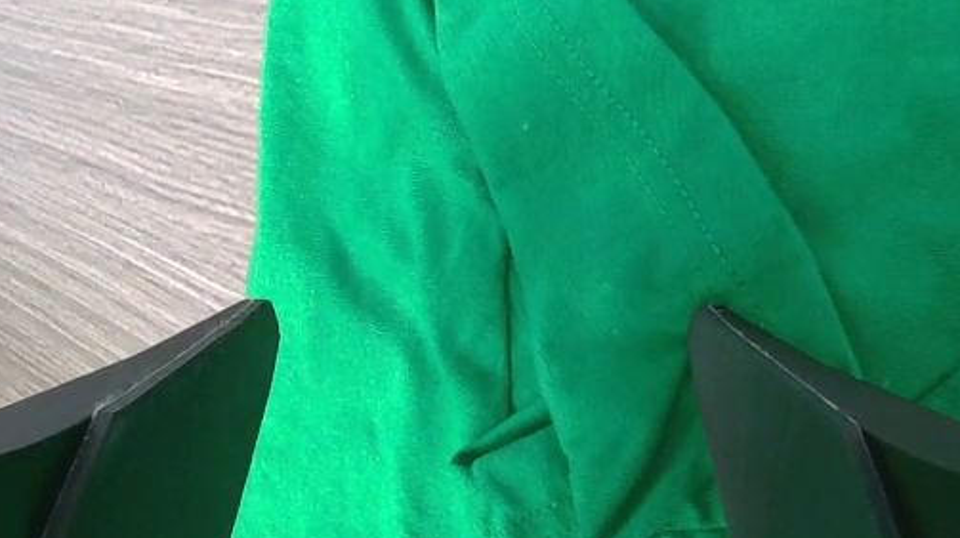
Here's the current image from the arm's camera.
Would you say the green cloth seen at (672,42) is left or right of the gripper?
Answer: Right!
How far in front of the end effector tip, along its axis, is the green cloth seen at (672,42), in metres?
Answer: 0.045 m ahead.
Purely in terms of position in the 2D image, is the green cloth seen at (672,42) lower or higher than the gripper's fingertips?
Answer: The green cloth seen at (672,42) is higher in the 2D image.
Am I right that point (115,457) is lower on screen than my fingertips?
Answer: Yes.
